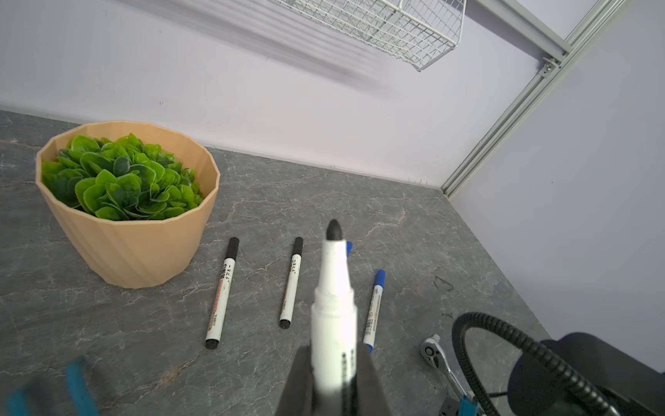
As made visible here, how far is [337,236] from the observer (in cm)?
6.9

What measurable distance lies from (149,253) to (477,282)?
58.9 centimetres

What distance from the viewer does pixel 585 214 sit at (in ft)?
1.886

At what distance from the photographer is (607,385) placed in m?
0.142

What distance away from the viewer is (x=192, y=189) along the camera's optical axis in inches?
11.18

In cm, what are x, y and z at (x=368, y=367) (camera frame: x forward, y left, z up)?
(7.1, -1.0, -4.1)

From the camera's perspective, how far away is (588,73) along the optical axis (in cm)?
59.7

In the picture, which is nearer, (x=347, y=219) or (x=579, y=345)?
(x=579, y=345)

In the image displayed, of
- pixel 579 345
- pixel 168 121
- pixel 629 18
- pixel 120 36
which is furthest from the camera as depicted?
pixel 629 18

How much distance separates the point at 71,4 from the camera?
0.339 m

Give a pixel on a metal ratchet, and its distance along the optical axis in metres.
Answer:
[432, 350], 0.368 metres

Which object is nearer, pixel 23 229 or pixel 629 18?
pixel 23 229

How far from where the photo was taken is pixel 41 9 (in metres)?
0.333

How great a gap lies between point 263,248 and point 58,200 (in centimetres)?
23.1

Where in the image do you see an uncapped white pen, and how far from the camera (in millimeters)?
(333,301), 67 millimeters

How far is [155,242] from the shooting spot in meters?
0.223

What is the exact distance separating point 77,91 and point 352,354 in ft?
1.831

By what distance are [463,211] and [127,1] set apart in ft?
2.850

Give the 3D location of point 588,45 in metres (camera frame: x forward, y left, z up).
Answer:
(0.600, -0.567, 0.336)
